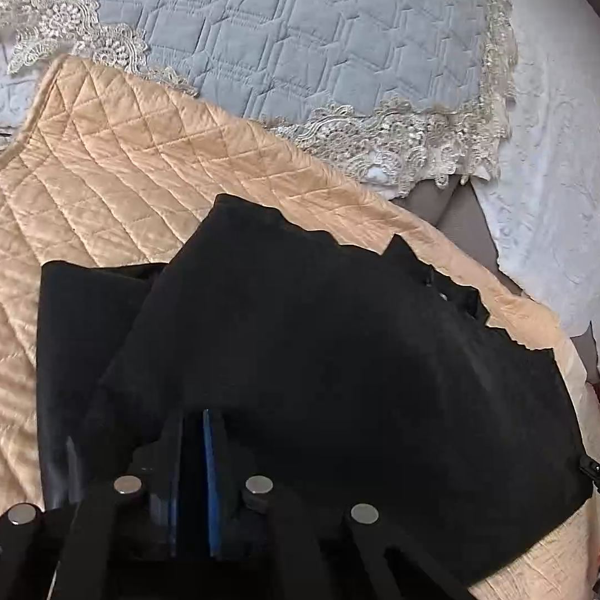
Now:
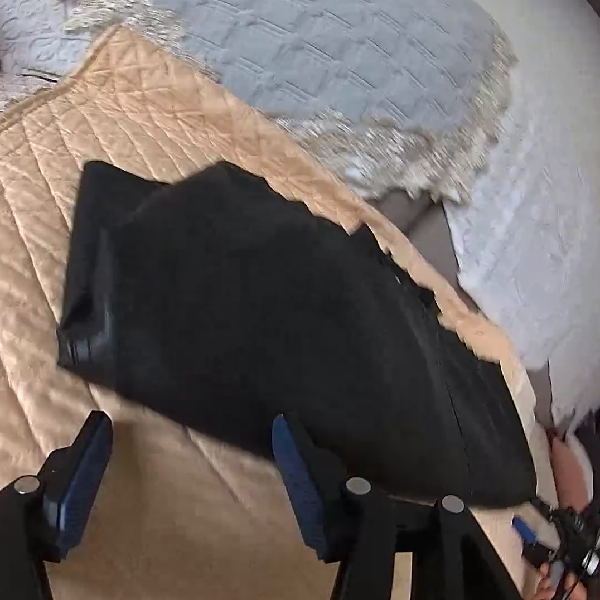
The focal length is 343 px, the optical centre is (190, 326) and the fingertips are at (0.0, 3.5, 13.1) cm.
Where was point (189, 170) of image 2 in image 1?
[185, 226]
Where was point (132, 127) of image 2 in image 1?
[105, 182]
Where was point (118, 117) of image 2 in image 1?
[86, 172]
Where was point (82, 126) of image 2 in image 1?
[40, 201]
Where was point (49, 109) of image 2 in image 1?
out of view
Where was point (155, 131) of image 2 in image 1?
[134, 178]
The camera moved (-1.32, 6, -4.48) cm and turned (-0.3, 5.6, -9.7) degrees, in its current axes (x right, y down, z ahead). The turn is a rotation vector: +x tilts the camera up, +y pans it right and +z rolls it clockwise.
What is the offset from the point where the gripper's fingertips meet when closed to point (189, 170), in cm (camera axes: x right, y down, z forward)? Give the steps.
Match in image 1: (185, 226)
Lens distortion: too large to triangulate
Depth by eye ≈ 26.7 cm
Right of the camera ≈ -0.1 cm
Down from the camera ≈ -13.0 cm
Offset = (right, down, depth) - fingertips = (-0.1, -13.0, 26.7) - (0.0, 3.5, 13.1) = (-0.1, -16.5, 13.6) cm
Would the fingertips close on that exact spot? no
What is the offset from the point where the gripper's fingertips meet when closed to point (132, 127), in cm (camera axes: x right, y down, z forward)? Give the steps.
Match in image 1: (105, 182)
Lens distortion: too large to triangulate
Depth by eye ≈ 26.2 cm
Right of the camera ≈ -5.1 cm
Down from the camera ≈ -17.5 cm
Offset = (right, down, depth) - fingertips = (-5.1, -17.5, 26.2) - (0.0, 3.5, 13.1) = (-5.1, -21.0, 13.1) cm
Would the fingertips close on that exact spot? no
